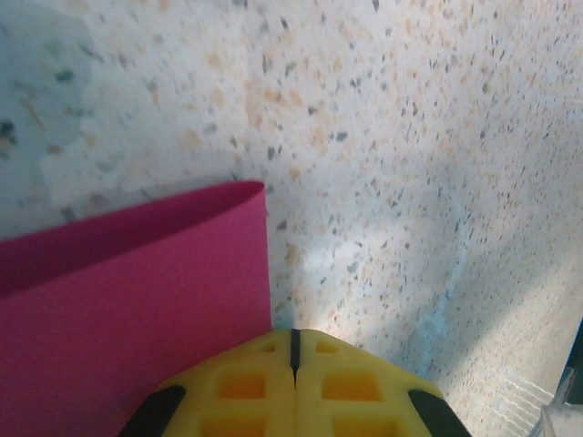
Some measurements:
Between point [491, 51] and point [456, 330], the object deeper in the scene is point [456, 330].
The depth of point [261, 381] is 7.0 centimeters.
Point [578, 219] sits 28.1 centimeters from the camera.
The distance from the camera to point [252, 294] is 8.2 centimeters.
When point [153, 329] and point [556, 65] are compared by distance to the camera, the closer is point [153, 329].
